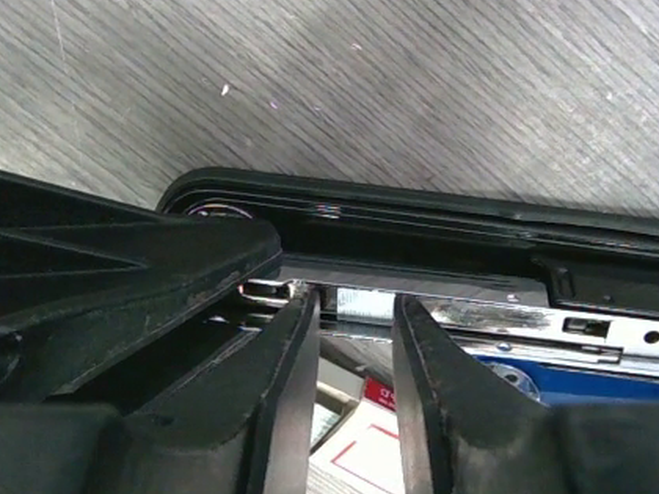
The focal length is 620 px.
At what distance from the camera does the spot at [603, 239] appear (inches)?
6.0 in

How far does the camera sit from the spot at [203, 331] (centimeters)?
15.0 cm

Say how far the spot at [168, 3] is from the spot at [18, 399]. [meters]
0.102 m

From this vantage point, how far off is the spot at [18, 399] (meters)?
0.099 m

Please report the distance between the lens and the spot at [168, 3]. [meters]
0.155 m

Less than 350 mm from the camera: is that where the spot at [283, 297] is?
yes

